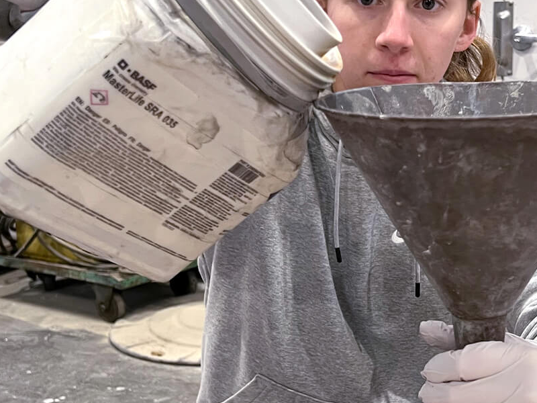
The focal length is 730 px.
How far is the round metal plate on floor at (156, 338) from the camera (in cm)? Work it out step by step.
Opposite edges: (108, 334), (203, 334)
Real size ≈ 33.6 cm
Apparent size = 203 − 108 = 95 px
Depth = focal length × real size ÷ apparent size = 730 × 33.6 ÷ 95 = 258.2 cm
